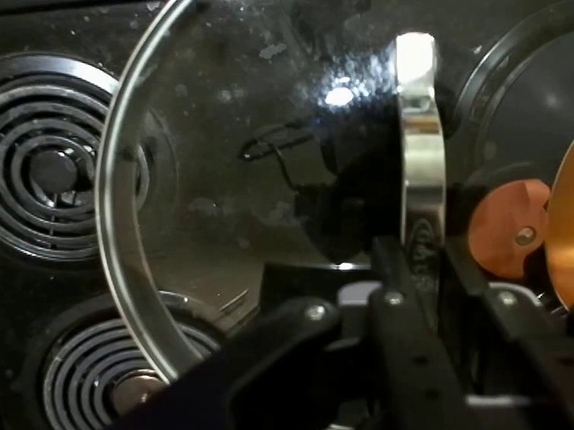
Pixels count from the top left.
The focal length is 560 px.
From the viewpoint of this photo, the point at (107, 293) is 51.3 centimeters away.
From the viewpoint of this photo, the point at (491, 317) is 11.8 centimeters away.
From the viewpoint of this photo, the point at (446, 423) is 7.9 centimeters away.
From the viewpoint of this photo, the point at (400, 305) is 12.3 centimeters away.
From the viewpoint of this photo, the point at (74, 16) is 42.0 centimeters away.
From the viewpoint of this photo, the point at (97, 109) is 43.9 centimeters away.
